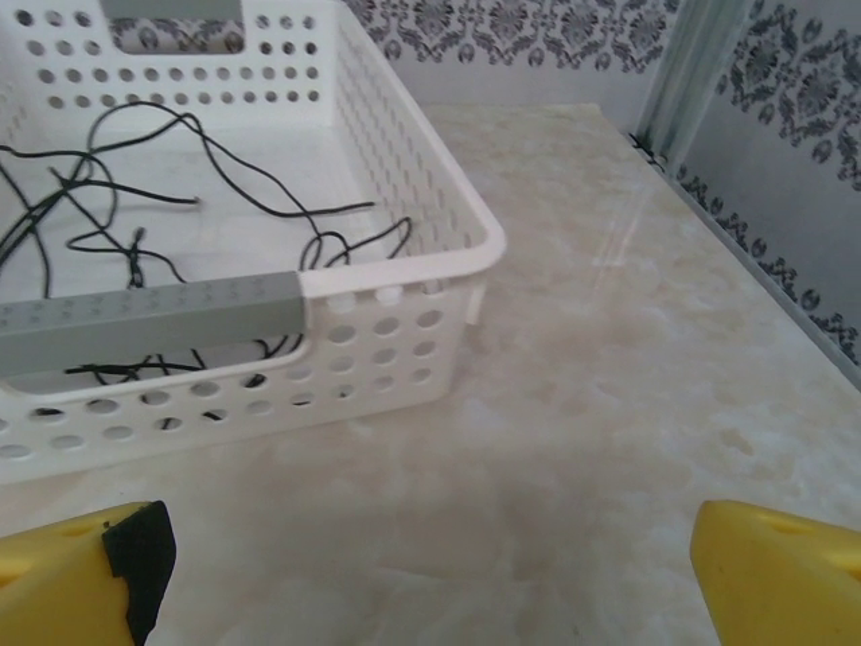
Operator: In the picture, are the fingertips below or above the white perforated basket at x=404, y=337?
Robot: In the picture, the fingertips are below the white perforated basket at x=404, y=337.
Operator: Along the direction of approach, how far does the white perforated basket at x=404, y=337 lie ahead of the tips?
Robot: Roughly 8.6 cm ahead of the tips.
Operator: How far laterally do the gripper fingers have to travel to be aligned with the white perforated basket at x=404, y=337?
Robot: Estimate: 0.9 cm to the left.
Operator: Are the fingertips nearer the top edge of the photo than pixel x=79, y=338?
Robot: No.
